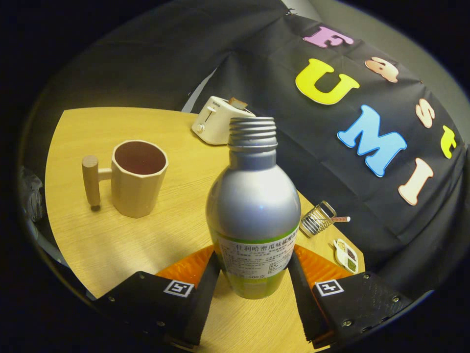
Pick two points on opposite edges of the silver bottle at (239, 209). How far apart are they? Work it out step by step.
Actual span ≈ 5.6 cm
Opposite edges: (206, 218), (298, 195)
Span in the image = √((298 − 206)² + (218 − 195)²) = 95 px
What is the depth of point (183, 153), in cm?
42.2
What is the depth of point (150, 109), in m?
0.511
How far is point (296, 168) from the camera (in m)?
0.777
